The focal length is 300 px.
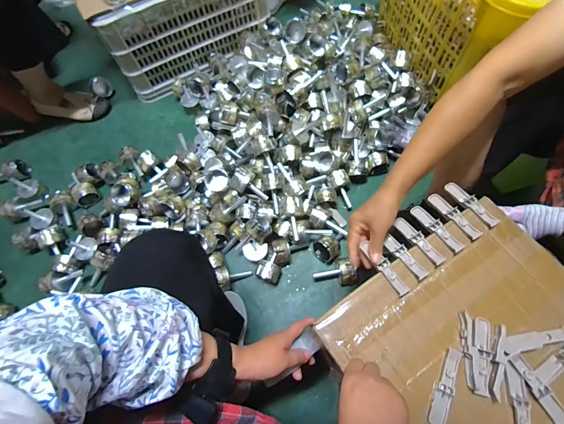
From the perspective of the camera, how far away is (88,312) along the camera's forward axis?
11.74 inches

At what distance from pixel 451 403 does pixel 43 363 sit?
18.31 inches

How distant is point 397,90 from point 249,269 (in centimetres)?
66.7

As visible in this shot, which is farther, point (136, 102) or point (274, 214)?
point (136, 102)

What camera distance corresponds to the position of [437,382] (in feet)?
1.336

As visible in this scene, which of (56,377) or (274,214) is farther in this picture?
(274,214)

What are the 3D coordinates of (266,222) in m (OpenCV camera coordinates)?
(-0.040, 0.028, 0.781)

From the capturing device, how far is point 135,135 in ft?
3.250

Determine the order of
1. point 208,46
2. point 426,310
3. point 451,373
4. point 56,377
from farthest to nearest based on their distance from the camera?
1. point 208,46
2. point 426,310
3. point 451,373
4. point 56,377

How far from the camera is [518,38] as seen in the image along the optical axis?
40.4cm

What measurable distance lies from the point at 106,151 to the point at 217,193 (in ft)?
1.505

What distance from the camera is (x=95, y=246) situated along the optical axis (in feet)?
2.613

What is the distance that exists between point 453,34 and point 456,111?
1.526ft

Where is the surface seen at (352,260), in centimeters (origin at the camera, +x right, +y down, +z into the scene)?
(11.7, 8.1, 49.3)

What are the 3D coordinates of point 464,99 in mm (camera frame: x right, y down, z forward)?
(264, -164, 430)

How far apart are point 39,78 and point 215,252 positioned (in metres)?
0.768

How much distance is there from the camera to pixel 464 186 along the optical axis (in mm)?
616

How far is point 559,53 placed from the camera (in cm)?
38.9

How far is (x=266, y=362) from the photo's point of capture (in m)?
0.396

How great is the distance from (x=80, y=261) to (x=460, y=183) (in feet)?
3.100

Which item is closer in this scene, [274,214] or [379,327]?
[379,327]

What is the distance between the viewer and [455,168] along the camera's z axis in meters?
0.603

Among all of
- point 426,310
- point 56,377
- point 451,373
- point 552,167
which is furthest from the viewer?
point 552,167
